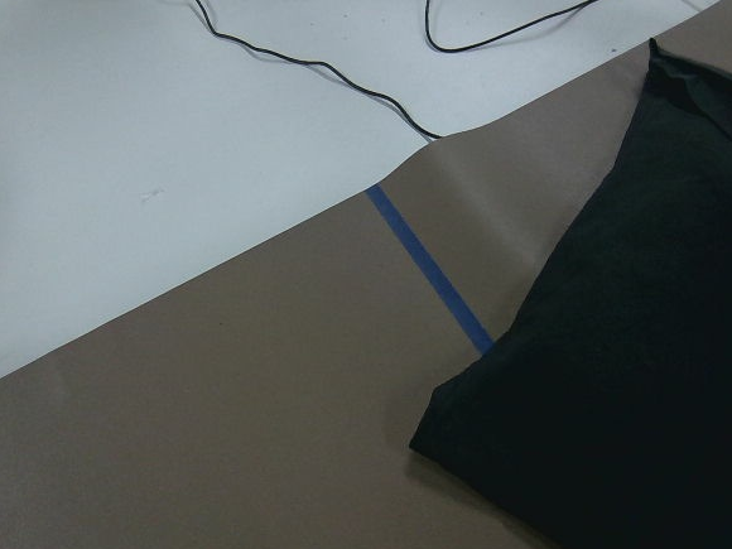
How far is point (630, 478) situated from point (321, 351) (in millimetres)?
174

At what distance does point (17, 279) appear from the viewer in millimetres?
542

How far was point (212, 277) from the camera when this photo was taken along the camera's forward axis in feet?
1.259

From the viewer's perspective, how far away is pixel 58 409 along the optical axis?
35.3 cm

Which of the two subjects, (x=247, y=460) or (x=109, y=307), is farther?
(x=109, y=307)

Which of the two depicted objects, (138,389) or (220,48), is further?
(220,48)

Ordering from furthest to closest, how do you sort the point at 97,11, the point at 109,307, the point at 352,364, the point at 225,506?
the point at 97,11
the point at 109,307
the point at 352,364
the point at 225,506

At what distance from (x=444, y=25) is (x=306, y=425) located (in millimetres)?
483

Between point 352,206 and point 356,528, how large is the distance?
0.200 metres

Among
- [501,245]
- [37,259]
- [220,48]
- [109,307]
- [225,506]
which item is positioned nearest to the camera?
[225,506]

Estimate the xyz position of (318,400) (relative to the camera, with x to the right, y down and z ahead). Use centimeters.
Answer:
(-2.7, 7.1, 33.1)

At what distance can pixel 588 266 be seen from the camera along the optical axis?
1.102ft

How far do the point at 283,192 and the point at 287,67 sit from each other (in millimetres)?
176

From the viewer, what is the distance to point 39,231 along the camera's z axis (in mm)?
568

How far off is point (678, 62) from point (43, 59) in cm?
69.3

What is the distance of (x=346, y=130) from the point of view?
0.578 meters

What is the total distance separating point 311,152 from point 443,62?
0.560 ft

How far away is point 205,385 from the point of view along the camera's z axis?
34.7cm

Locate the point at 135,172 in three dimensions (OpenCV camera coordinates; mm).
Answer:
(-232, -103, 591)

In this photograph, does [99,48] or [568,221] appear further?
[99,48]

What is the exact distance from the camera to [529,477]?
286mm

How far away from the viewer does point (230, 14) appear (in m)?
0.704

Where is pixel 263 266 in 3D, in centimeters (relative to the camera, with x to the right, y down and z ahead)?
(-6.7, -0.5, 38.2)
